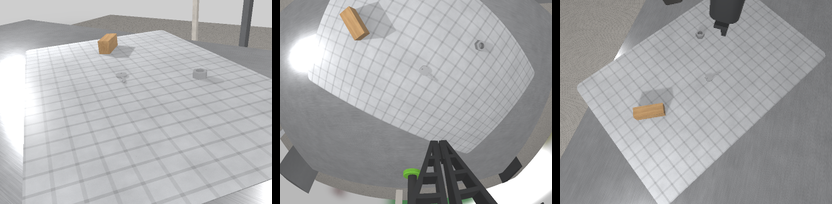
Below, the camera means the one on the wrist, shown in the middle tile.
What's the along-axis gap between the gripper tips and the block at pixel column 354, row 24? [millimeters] 179 mm
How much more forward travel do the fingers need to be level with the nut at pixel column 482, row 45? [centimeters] 21.1 cm
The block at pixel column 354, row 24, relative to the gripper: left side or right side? left
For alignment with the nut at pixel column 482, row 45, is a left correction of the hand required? no
